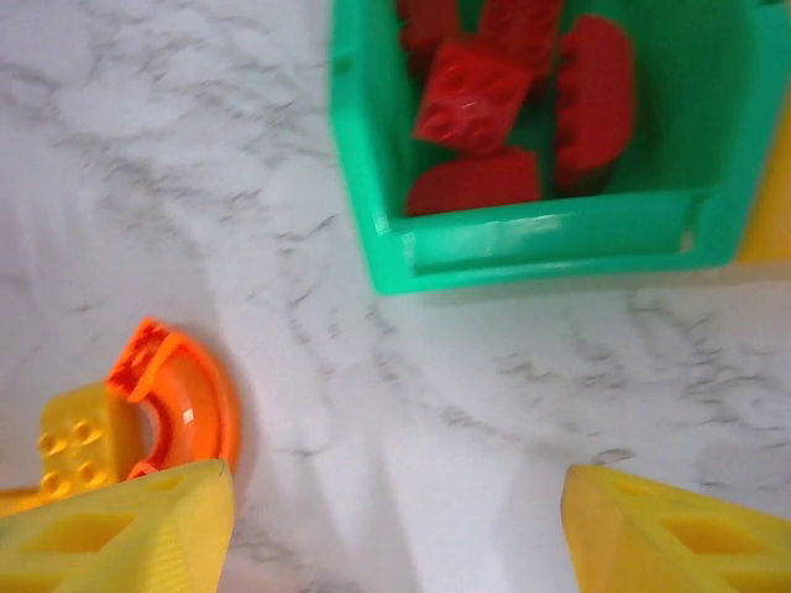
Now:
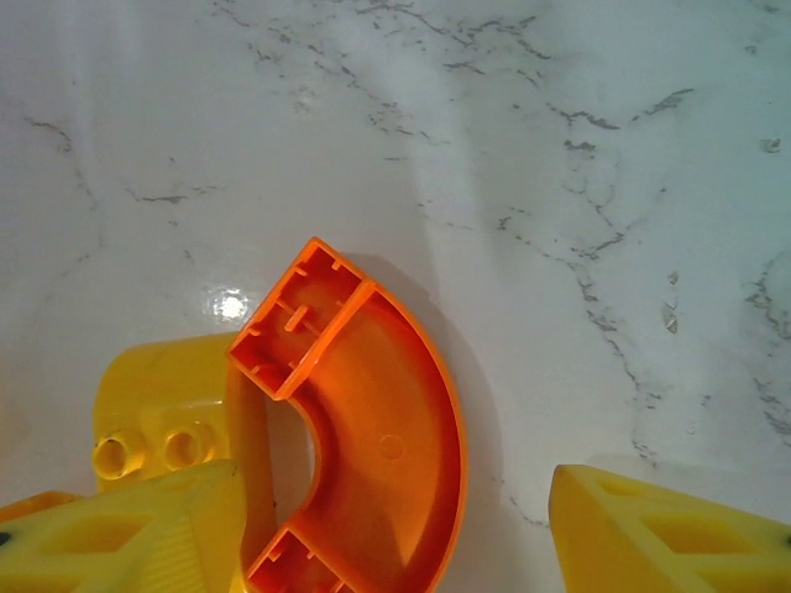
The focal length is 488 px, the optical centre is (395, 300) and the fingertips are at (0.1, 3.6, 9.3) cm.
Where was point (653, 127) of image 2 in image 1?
[319, 236]
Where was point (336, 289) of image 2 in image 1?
[160, 341]
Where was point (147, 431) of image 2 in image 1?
[66, 428]
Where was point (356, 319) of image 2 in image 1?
[171, 354]
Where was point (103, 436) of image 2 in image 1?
[43, 434]
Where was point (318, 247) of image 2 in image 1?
[150, 320]
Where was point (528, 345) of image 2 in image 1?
[267, 356]
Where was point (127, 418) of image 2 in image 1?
[56, 424]
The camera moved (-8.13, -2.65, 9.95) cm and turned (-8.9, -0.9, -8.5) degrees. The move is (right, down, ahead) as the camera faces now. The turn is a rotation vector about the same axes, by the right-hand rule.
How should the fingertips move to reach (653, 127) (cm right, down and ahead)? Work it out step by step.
In image 1: (319, 236)
Lens distortion: small
Corrected for the turn = (319, 236) rotated by (8.9, 0.9, 8.5) degrees = (341, 147)
Parallax in x = 341 - 653 = -312 px
Pixels from centre = 341 - 395 = -54 px
Depth = (focal length × move right - pixels from centre × move ahead) / parallax = (488 × (-8.13) - (-54) × 9.95) / (-312) = (-3967.44 - (-537.3)) / (-312) = -3430.14 / (-312) = 11.0 cm
Right of the camera = (x - centre x) × depth / focal length = (653 - 395) × 11.0 / 488 = 5.8 cm
Down from the camera = (y - centre y) × depth / focal length = (127 - 300) × 11.0 / 488 = -3.9 cm
From the fingertips = (right, down, depth) - fingertips = (5.8, -3.9, 11.0) - (0.1, 3.6, 9.3) = (5.7, -7.5, 1.7) cm
Between the fingers? no
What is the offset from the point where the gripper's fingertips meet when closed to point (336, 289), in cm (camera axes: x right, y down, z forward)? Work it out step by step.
In image 1: (160, 341)
Lens distortion: small
Corrected for the turn = (160, 341) rotated by (8.9, 0.9, 8.5) degrees = (170, 231)
Parallax in x = 170 - 336 = -166 px
Pixels from centre = 170 - 395 = -225 px
Depth = (focal length × move right - pixels from centre × move ahead) / parallax = (488 × (-8.13) - (-225) × 9.95) / (-166) = (-3967.44 - (-2238.75)) / (-166) = -1728.69 / (-166) = 10.4 cm
Right of the camera = (x - centre x) × depth / focal length = (336 - 395) × 10.4 / 488 = -1.3 cm
Down from the camera = (y - centre y) × depth / focal length = (289 - 300) × 10.4 / 488 = -0.2 cm
From the fingertips = (right, down, depth) - fingertips = (-1.3, -0.2, 10.4) - (0.1, 3.6, 9.3) = (-1.4, -3.8, 1.1) cm
Between the fingers? no
